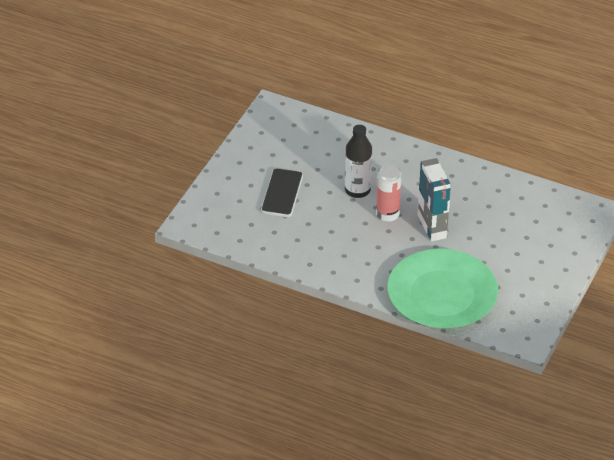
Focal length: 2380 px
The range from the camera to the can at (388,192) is 17.4 feet.
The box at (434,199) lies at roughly 17.2 feet from the camera.
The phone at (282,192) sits 17.8 feet from the camera.
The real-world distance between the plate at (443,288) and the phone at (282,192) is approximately 1.5 feet.
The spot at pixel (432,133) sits 21.3 feet from the camera.
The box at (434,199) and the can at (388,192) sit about 0.4 feet from each other.
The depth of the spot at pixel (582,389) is 19.1 feet.
